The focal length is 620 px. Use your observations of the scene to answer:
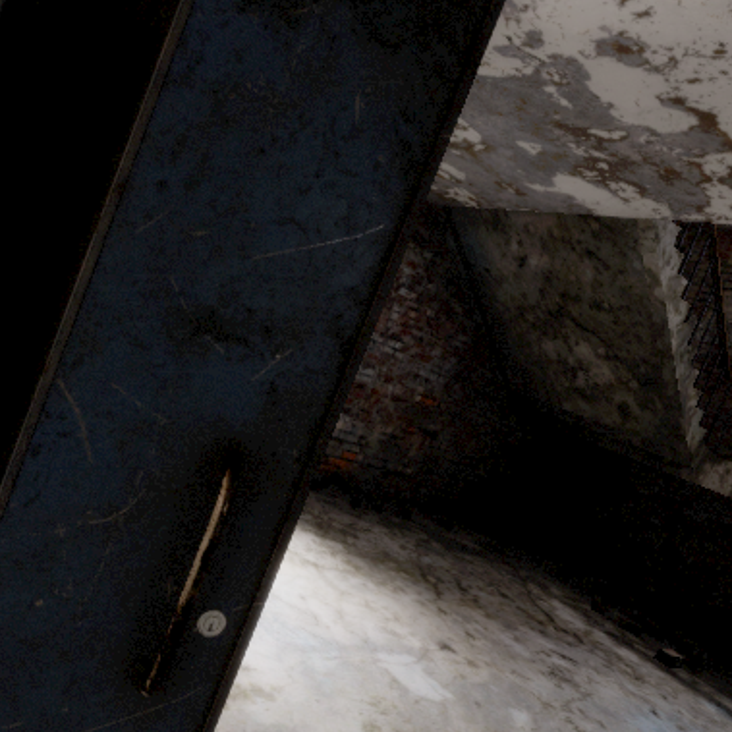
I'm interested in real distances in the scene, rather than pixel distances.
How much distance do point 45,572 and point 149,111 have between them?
74 cm

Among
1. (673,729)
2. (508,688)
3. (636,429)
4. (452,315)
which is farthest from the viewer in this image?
(452,315)

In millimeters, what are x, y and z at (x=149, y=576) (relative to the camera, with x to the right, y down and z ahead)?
(-366, 352, 1012)

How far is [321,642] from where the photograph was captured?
3272mm

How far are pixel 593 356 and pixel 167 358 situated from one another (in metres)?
6.00

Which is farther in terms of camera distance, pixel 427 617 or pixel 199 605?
pixel 427 617

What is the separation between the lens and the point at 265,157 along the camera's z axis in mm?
970

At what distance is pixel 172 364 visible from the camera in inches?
38.3

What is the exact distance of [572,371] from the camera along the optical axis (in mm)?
6802

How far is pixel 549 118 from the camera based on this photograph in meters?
3.78

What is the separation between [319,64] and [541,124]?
3.28m

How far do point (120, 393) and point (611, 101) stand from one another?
3243 millimetres

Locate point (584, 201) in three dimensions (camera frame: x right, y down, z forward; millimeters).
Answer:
(1666, -1276, 4927)

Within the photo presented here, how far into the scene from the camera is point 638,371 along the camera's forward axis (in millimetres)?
6055

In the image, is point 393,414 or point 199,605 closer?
point 199,605

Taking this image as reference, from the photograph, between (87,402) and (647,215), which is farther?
(647,215)

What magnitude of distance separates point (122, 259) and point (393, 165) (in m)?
0.47

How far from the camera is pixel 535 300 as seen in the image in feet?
21.3

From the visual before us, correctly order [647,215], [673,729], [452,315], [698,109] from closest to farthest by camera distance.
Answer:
[698,109], [673,729], [647,215], [452,315]

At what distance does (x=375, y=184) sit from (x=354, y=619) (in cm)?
324

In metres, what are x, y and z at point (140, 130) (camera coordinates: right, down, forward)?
(-0.34, -0.36, 0.91)

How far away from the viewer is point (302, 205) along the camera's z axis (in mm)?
999

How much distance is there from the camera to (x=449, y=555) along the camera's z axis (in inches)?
234
